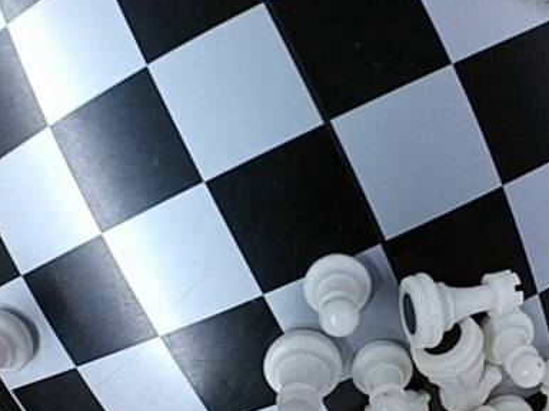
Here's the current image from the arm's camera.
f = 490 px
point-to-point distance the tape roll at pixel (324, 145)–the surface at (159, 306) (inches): Not in view
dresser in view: False
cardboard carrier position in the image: Cardboard carrier not found
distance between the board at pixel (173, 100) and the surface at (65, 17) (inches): 1.5
